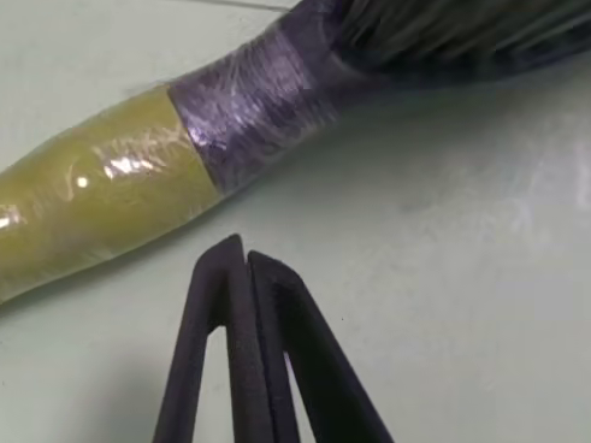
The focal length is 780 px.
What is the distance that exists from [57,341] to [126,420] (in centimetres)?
2.4

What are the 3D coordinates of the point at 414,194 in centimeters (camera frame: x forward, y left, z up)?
(18.4, -2.6, 0.6)

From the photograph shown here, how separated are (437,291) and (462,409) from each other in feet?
0.09

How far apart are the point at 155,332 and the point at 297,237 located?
3.9 centimetres

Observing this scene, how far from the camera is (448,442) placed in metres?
0.17

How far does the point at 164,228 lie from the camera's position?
0.16 m

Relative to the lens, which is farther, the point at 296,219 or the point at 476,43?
the point at 296,219

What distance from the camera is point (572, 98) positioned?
190mm

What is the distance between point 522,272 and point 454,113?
0.04m

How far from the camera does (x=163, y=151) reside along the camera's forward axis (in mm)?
151

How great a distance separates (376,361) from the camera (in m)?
0.18

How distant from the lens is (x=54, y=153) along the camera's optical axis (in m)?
0.15

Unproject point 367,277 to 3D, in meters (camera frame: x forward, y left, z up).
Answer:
(0.180, -0.016, -0.013)

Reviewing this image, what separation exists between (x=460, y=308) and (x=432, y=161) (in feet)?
0.11

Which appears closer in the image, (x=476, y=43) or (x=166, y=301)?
(x=476, y=43)

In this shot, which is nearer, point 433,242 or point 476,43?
point 476,43

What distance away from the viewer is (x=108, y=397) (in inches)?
6.72

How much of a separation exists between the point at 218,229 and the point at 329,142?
33mm

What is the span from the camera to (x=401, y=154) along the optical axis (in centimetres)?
18.5

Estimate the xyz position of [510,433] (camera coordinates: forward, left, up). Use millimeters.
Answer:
(175, -47, -47)

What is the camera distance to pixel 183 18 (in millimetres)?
189
